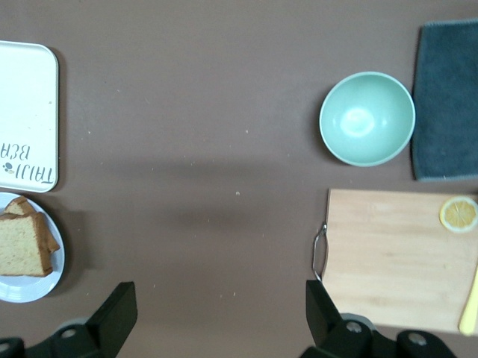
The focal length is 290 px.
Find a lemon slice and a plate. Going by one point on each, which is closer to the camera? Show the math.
Lemon slice: at (458, 212), depth ≈ 45.7 cm
Plate: at (28, 65), depth ≈ 50.7 cm
Comparison: 45.7 < 50.7
Answer: lemon slice
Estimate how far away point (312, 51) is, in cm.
45.5
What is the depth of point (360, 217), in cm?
48.0
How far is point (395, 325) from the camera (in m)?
0.50
